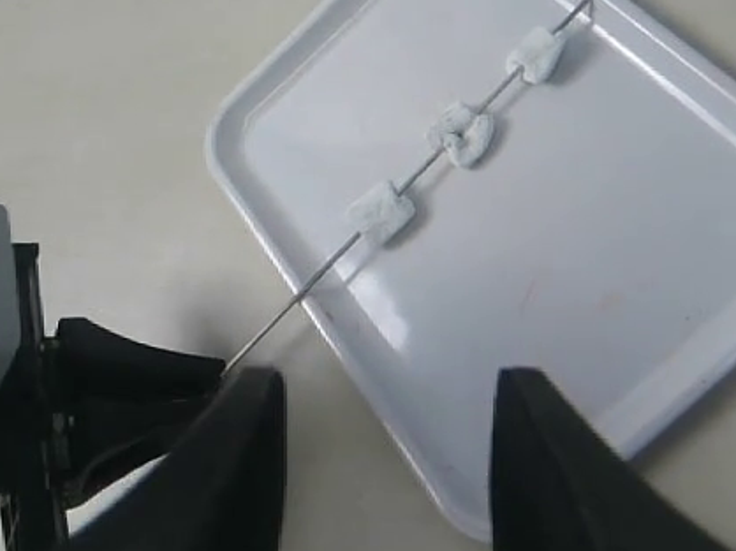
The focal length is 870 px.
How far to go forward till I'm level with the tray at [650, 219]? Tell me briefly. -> About 8.6in along the axis.
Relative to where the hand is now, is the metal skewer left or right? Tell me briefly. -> Should be right.
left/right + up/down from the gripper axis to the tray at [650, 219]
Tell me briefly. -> It's 4.1in to the right and 2.2in down.
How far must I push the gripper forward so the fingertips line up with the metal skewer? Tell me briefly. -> It's 11.1in.
